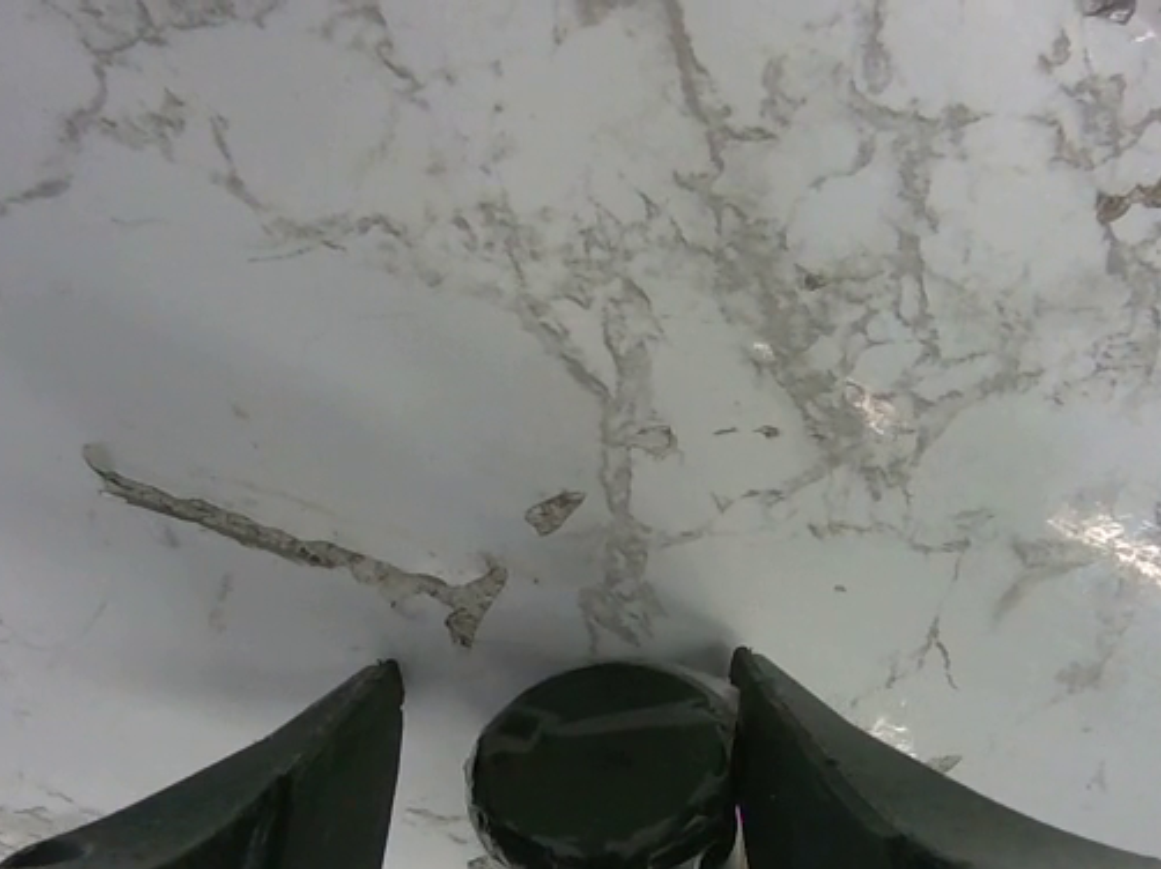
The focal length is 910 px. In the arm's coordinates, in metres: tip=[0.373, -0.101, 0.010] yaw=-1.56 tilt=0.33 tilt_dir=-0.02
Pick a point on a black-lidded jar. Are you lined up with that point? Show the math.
Black-lidded jar: pixel (597, 780)
Spot straight below the gripper: (562, 671)
Gap right in the image ≈ 0.005 m
Gap up in the image ≈ 0.004 m
Image right, in the arm's axes = (cos(yaw), sin(yaw)) = (cos(-1.56), sin(-1.56)) = (0.011, -1.000)
Image up, in the arm's axes = (-sin(yaw), cos(yaw)) = (1.000, 0.011)
Move = gap right × image right + gap up × image up = 0.005 × (0.011, -1.000) + 0.004 × (1.000, 0.011) = (0.004, -0.005) m
Target = tip + move = (0.373, -0.101) + (0.004, -0.005) = (0.377, -0.106) m
Length of the move = √(0.004² + (-0.005)²) = 0.006 m
Lined up (within 0.02 m)? 0.006 < 0.02, so yes
